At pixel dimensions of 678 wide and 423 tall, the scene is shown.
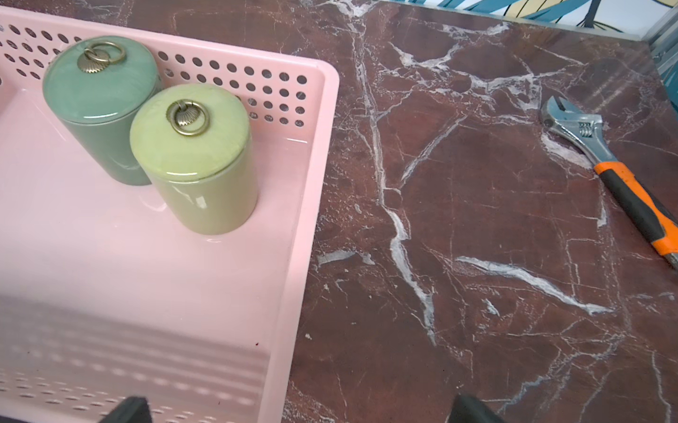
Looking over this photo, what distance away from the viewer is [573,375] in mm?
266

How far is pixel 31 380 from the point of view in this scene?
0.567 feet

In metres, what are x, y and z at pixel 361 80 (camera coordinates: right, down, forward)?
(0.023, -0.137, 0.375)

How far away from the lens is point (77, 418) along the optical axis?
131 millimetres

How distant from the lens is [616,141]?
15.18 inches

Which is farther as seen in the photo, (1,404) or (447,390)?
(447,390)

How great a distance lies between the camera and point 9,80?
286 millimetres

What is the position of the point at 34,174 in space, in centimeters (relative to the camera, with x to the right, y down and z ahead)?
(-28.1, -3.2, 26.2)

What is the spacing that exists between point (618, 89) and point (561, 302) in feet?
0.910

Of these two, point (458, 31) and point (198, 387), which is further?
point (458, 31)

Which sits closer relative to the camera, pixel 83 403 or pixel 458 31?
pixel 83 403

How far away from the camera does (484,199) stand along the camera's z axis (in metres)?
0.327

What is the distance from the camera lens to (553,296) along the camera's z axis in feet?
0.963

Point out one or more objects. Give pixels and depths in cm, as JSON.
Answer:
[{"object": "pink basket", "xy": [322, 157], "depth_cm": 21.8}, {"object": "orange-handled wrench", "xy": [624, 182], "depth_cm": 34.4}]

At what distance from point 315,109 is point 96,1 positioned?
335 millimetres

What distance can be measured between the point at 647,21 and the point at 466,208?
1.341 ft

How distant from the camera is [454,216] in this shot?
0.314m

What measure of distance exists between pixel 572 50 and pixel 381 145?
29.2cm
